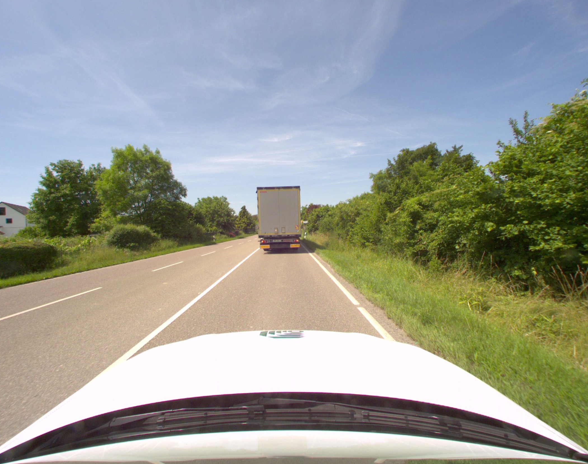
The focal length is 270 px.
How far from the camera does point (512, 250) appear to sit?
7.52 m

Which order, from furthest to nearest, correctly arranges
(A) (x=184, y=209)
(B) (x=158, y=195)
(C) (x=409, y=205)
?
(B) (x=158, y=195)
(A) (x=184, y=209)
(C) (x=409, y=205)

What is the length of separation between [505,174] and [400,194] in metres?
7.52

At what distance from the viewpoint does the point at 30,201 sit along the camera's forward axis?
40554mm

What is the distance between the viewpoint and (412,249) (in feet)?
32.6

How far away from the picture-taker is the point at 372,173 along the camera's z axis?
1697 inches

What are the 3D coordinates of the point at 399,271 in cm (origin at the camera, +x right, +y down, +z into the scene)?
(350, 132, 938)

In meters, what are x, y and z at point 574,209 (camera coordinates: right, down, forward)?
(5.65, -0.46, 5.85)

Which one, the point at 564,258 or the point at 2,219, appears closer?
the point at 564,258

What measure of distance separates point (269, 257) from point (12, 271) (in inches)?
460

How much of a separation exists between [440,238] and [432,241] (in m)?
0.64

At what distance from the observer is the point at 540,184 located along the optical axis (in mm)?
6214

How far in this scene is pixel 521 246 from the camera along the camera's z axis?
7536 mm

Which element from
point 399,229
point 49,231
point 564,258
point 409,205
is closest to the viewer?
point 564,258

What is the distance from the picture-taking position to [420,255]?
36.5 ft

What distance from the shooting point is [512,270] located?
23.5ft

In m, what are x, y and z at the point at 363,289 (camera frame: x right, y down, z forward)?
(1.50, 1.24, 6.08)

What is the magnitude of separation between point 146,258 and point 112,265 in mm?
3389

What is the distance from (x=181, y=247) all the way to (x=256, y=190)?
12108 mm

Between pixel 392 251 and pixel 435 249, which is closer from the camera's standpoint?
pixel 435 249

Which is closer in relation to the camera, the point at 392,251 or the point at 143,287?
the point at 143,287

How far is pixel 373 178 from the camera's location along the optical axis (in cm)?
4305

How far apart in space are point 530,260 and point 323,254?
7760 mm
